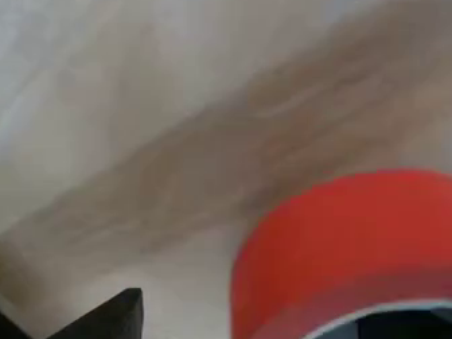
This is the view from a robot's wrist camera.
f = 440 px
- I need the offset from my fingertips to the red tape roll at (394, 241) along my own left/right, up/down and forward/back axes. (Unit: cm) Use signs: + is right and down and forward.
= (2.3, -2.7, -2.5)
